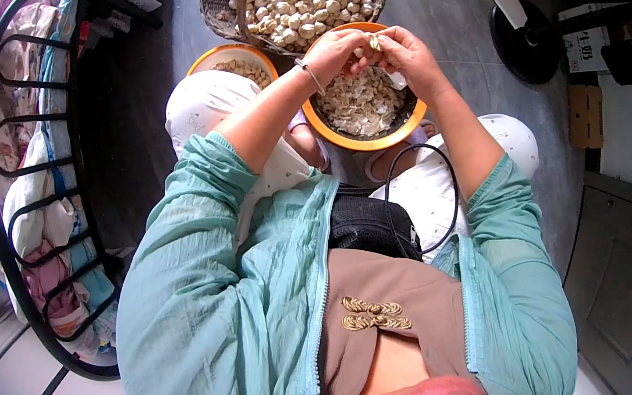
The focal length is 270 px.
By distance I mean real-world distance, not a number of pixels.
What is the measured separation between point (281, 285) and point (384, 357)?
0.350 feet

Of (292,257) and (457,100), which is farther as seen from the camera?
(457,100)

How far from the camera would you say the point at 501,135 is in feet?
1.14

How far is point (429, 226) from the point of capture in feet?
1.38

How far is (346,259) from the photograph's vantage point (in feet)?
0.94

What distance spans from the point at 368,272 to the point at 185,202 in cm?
20.6

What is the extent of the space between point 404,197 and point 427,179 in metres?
0.05

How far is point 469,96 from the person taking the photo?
0.74 meters

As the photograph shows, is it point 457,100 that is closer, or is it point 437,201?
point 457,100

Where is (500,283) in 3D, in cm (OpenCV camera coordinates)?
(18.6, 9.1, 21.9)

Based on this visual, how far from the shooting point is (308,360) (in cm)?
15.2

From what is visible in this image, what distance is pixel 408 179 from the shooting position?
0.46 meters

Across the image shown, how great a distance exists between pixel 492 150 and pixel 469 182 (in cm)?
5.9

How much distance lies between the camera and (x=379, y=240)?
1.149 ft

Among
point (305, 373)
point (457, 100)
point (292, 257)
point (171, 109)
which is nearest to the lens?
point (305, 373)

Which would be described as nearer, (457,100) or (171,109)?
(457,100)

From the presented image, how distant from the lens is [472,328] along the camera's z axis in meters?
0.19

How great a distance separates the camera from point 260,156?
0.36 meters

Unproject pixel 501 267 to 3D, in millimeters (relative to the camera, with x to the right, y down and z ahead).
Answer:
(210, 84, 249)

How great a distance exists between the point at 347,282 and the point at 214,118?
0.934 feet

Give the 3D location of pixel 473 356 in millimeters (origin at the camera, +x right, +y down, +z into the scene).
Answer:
(125, 134, 166)

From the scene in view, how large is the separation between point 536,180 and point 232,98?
1.10 meters

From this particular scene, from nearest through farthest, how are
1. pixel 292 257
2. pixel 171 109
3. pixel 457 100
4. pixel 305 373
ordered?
pixel 305 373
pixel 292 257
pixel 457 100
pixel 171 109
